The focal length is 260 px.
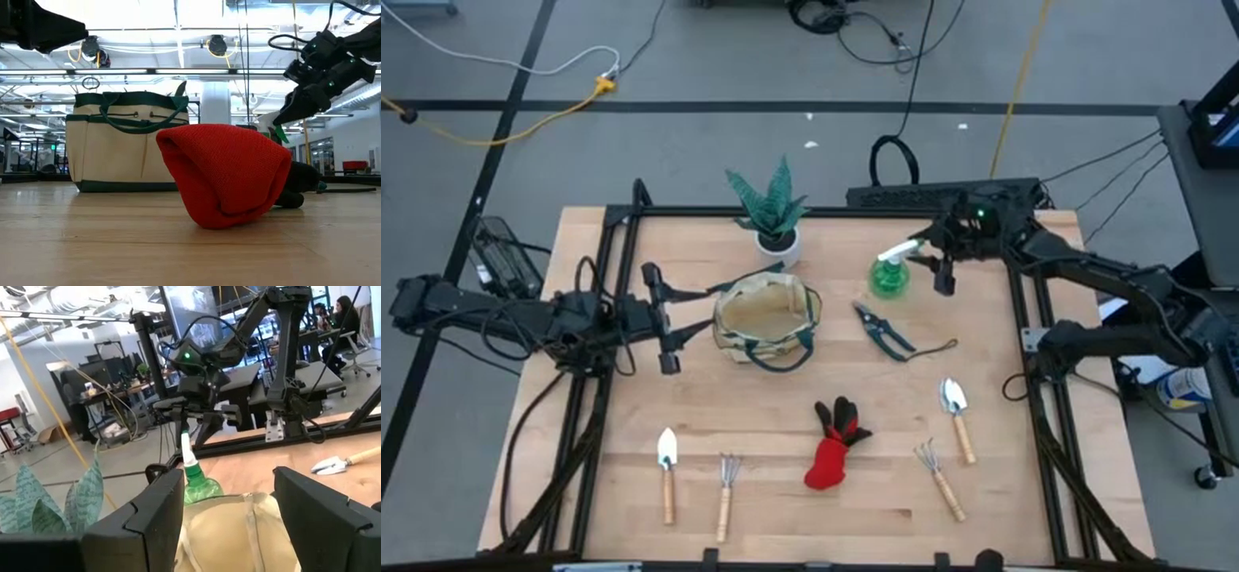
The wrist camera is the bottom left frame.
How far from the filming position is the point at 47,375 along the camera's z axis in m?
5.235

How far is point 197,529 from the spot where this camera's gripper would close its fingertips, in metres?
0.212

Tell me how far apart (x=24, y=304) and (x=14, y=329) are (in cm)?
67.1

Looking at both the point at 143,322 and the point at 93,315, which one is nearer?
the point at 143,322

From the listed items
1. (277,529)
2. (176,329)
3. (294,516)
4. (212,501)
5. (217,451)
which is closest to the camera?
(294,516)

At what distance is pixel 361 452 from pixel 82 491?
1.853 ft

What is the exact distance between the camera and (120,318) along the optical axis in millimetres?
5357

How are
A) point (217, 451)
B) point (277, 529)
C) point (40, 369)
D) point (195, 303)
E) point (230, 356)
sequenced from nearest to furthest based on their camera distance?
point (277, 529), point (230, 356), point (217, 451), point (195, 303), point (40, 369)

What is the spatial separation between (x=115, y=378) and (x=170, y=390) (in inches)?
170.43

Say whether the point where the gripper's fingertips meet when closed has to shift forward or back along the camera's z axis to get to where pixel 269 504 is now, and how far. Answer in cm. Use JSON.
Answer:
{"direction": "forward", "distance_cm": 16.1}

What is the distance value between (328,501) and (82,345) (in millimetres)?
6012

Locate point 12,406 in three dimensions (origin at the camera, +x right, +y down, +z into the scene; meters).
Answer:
(-3.729, -0.458, 5.546)

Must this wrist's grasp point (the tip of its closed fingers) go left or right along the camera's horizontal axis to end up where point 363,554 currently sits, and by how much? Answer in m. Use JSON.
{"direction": "right", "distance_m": 0.022}

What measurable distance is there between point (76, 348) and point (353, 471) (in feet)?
19.027

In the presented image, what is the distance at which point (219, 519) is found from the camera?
11.87 inches

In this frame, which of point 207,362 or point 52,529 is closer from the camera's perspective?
point 52,529

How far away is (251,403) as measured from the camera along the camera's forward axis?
3.445 feet

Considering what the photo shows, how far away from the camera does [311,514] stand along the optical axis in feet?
0.245

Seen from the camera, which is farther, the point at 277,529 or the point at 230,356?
the point at 230,356

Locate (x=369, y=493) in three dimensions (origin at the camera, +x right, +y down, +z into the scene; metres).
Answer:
(0.309, 0.112, 0.423)

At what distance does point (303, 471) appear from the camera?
554mm

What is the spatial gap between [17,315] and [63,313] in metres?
0.727

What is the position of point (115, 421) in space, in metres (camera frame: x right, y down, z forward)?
(-1.503, -0.152, 5.267)

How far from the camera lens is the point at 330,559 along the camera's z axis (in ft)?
0.216

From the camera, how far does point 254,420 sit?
43.47 inches

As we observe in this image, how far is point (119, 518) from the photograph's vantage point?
0.214ft

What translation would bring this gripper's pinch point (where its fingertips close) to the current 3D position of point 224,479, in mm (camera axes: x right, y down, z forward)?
(68, 104, 523)
